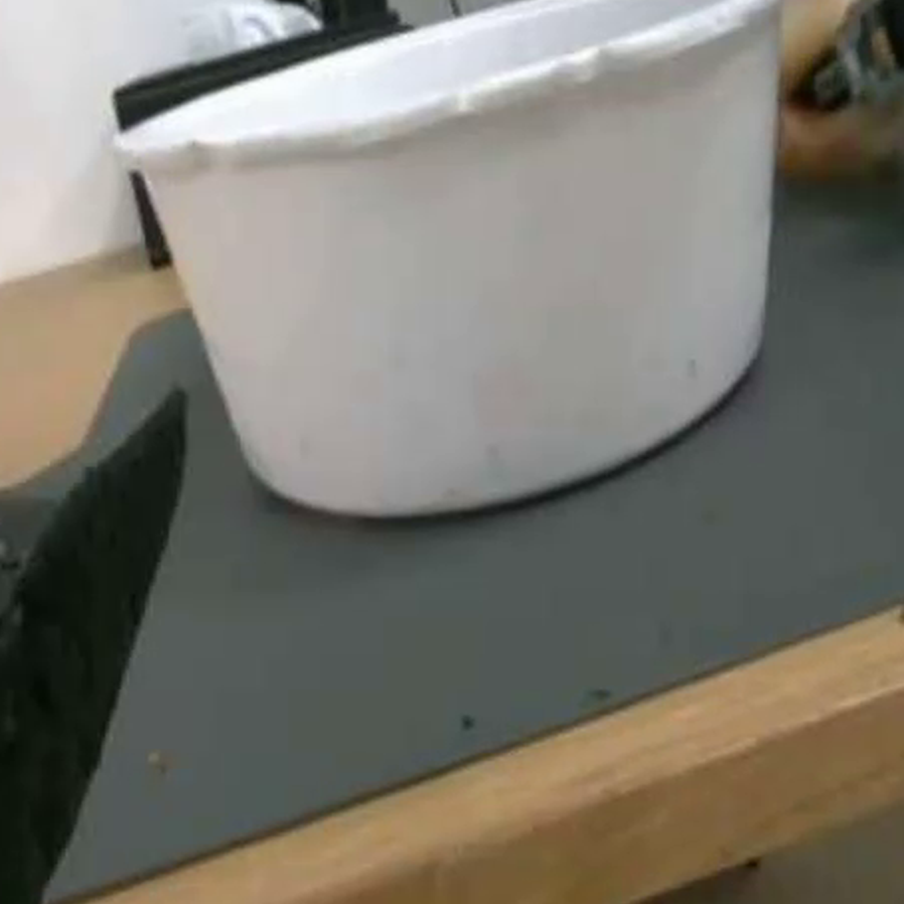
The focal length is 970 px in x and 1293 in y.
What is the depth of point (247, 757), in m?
0.226
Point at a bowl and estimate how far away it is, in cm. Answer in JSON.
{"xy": [479, 255], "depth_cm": 24.3}
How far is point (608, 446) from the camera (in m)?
0.279
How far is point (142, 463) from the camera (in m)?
0.117
